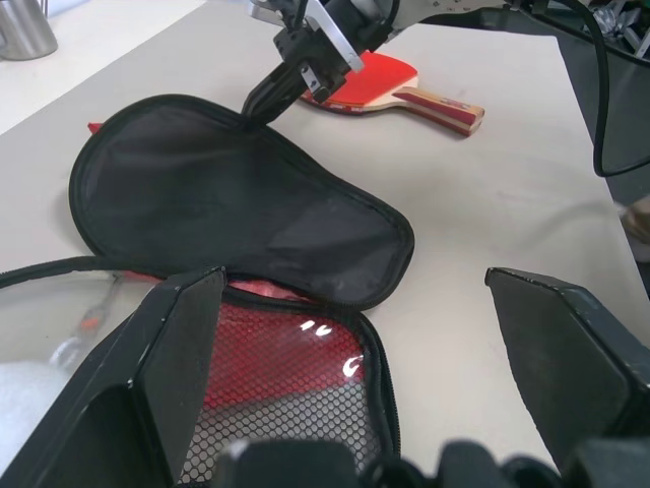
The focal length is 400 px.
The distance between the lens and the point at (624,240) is 12.2 inches.
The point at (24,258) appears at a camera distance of 11.2 inches.
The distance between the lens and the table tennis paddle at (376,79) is 18.2 inches.
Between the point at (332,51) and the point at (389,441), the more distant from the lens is the point at (332,51).
